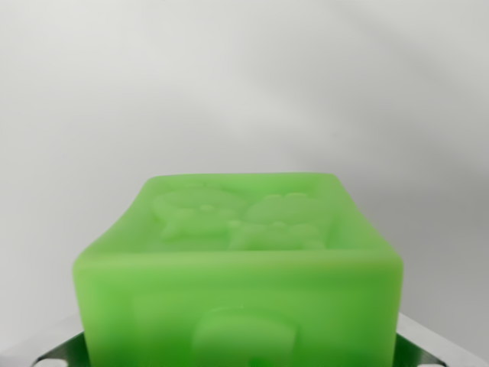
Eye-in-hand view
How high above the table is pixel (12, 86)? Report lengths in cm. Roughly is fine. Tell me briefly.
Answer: Its height is 0 centimeters.
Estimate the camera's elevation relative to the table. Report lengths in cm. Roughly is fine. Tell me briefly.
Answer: The camera is at 24 centimeters.
